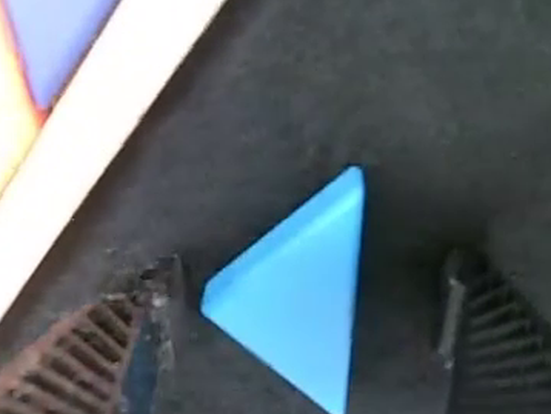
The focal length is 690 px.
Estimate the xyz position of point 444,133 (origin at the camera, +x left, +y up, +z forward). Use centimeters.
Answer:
(-2.6, 1.1, 10.7)

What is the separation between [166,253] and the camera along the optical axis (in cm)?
12.0

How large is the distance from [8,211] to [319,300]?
0.053m

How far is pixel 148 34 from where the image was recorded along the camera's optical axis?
9.8 centimetres

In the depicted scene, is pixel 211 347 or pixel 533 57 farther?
pixel 211 347

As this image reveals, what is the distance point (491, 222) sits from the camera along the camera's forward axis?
11.5cm

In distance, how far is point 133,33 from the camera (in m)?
0.098

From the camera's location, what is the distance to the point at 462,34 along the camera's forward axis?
10.0 centimetres

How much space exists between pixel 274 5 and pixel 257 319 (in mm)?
52

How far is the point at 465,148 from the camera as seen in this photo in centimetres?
10.8

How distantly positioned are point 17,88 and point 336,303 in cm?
6.1

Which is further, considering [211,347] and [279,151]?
[211,347]

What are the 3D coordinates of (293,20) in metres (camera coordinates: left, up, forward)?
(-0.003, 0.027, 0.099)

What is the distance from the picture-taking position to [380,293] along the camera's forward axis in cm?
12.3

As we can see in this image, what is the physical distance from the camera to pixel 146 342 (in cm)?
11.1

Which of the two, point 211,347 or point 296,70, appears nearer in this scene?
point 296,70

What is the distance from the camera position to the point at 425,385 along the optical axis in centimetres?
13.3

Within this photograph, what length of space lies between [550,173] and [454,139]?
0.016 m

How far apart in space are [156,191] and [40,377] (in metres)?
0.034

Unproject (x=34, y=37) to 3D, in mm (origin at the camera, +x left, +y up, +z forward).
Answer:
(34, 24, 98)
